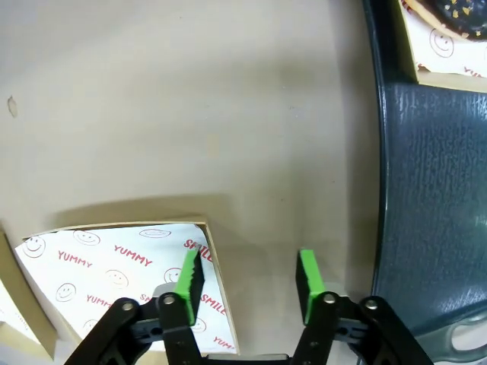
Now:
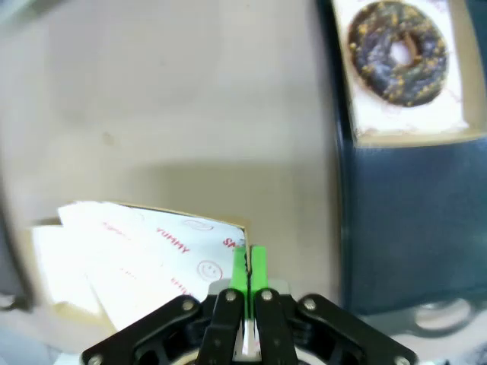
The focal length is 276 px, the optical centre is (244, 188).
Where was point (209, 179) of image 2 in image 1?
[144, 152]
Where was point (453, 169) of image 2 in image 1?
out of view
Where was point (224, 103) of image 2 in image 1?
[167, 19]
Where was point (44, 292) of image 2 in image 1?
out of view
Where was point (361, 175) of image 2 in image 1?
[404, 141]
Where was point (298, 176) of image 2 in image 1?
[299, 141]
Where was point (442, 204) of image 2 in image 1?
out of view
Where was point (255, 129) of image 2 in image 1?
[220, 60]
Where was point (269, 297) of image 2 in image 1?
on the gripper
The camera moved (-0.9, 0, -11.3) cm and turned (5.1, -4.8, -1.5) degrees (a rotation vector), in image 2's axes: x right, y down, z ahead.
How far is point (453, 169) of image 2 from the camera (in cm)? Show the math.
Same point in image 1: out of view, so can't triangulate
Estimated depth ≈ 22.1 cm
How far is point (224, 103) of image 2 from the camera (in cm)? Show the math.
Same point in image 1: (167, 19)
Lens distortion: too large to triangulate
Estimated depth ≈ 24.4 cm
